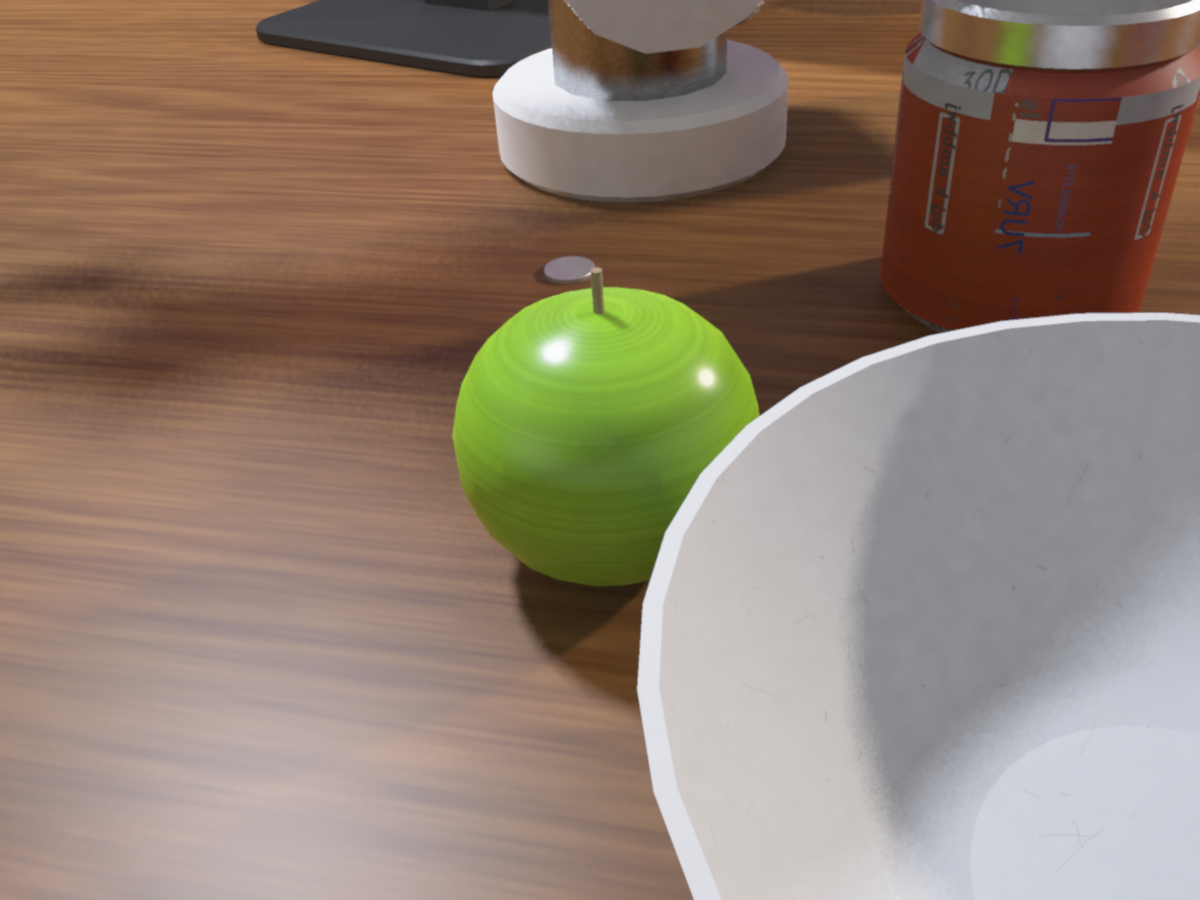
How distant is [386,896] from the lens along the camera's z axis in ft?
0.64

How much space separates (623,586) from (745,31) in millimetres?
489

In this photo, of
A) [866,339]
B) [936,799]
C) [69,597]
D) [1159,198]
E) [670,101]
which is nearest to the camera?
[936,799]

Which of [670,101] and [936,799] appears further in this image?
[670,101]

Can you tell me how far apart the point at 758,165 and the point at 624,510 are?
0.28 meters

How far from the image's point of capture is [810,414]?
0.668 ft

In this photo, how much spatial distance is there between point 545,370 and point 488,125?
34.8cm

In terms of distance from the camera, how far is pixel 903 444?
0.718ft

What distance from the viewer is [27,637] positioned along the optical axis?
257 millimetres

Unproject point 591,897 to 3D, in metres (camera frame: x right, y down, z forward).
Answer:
(-0.002, 0.082, 0.194)

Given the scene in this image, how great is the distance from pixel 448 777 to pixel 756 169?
1.048 ft

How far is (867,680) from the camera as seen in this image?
0.683 ft

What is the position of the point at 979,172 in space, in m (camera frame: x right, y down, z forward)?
(0.110, -0.080, 0.305)

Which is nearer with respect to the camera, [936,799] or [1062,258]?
[936,799]

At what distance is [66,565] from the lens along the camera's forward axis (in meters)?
0.28

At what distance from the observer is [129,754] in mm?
226

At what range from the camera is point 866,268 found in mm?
386
